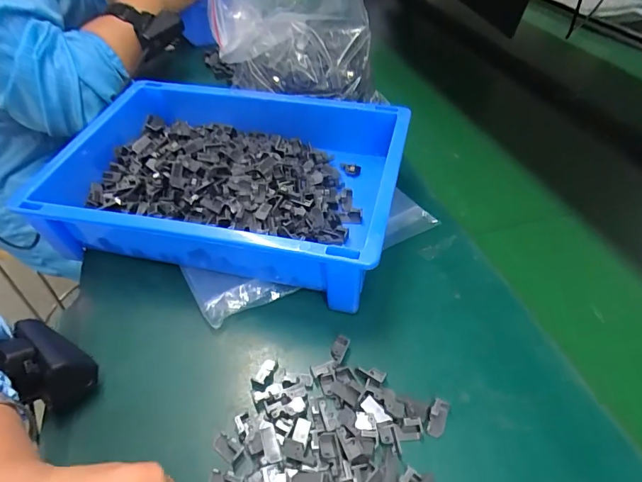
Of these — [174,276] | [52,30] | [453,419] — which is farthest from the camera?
[52,30]

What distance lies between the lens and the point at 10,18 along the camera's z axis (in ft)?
1.498

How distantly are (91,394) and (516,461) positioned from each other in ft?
0.925

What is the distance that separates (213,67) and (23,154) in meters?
0.313

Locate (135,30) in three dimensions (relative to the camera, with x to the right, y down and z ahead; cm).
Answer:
(-25.3, -28.8, 56.0)

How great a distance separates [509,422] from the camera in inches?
10.37

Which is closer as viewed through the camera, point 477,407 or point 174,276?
point 477,407

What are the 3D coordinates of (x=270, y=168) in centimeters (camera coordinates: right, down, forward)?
(-4.7, -6.8, 38.3)

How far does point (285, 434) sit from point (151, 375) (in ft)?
0.366

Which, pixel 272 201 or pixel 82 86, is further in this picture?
pixel 82 86

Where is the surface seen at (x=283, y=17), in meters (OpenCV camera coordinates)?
(-0.036, -0.218, 0.399)

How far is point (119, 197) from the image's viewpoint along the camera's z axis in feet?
1.294

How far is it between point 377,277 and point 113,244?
0.231 m

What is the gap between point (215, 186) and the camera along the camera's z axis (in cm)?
36.2

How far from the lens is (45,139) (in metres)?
0.617

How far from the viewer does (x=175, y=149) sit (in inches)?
16.10

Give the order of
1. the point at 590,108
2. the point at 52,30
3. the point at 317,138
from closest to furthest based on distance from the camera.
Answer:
the point at 317,138
the point at 52,30
the point at 590,108

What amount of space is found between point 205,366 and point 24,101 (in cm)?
41.5

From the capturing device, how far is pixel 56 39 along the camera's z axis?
1.610 feet

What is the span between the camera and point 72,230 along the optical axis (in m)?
0.350

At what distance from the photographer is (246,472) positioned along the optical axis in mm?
245

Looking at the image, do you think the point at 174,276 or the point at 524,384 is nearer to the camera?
the point at 524,384

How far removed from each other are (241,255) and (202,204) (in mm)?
82
